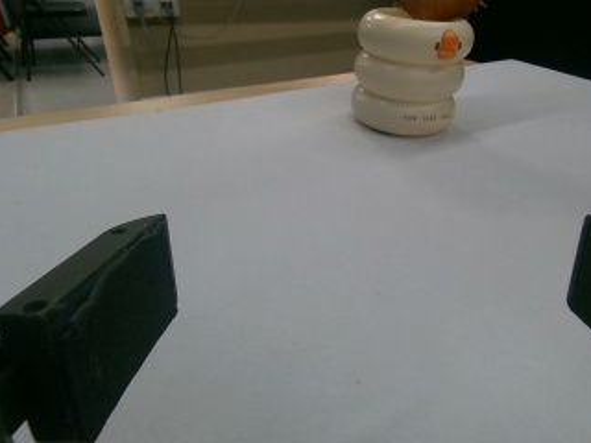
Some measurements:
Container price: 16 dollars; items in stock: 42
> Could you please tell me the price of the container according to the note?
16 dollars
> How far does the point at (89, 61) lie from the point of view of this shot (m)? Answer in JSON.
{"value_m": 2.906}
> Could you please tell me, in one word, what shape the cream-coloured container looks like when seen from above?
Round
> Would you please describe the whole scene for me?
A mostly empty, pale tabletop fills the view, with dark gripper fingers at the left and right edges. Towards the back stands a cream container made of stacked rings, with a small orange beak and dark eyes, holding something brownish-orange. Beyond the table, there are cables against a wall and some dark metal legs on the floor.
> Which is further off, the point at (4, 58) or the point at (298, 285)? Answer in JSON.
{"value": "point at (4, 58)"}
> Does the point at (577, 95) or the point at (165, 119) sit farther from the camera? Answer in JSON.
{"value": "point at (577, 95)"}
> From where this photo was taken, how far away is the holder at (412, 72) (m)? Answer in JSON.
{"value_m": 0.337}
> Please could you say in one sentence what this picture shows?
The picture shows a cream, duck-faced container of stacked rings near the back of a pale table, seen between two dark gripper fingers.
